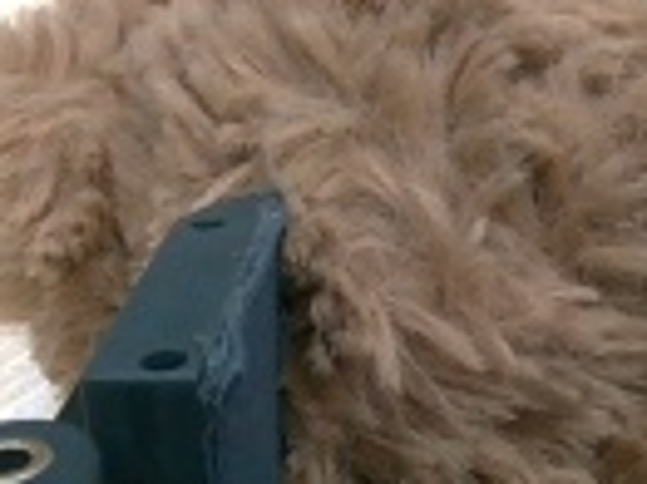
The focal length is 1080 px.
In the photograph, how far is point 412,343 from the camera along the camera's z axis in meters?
0.098

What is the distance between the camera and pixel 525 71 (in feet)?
0.354

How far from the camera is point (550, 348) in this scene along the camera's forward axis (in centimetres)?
9.8

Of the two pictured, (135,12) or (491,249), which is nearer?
(491,249)

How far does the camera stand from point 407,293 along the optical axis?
10.0 cm

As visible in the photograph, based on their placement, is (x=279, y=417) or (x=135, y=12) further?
(x=135, y=12)

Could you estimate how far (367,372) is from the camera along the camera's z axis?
0.322ft

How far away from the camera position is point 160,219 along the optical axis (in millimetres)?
118

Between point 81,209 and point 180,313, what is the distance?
4.4cm

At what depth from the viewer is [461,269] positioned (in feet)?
0.329

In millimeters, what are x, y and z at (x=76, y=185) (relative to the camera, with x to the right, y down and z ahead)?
(-28, -6, 129)

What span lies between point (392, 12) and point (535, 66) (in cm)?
1.7

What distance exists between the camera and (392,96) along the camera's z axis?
0.358 ft

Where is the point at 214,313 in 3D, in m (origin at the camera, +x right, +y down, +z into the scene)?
(-0.008, 0.006, 0.086)

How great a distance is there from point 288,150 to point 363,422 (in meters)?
0.029
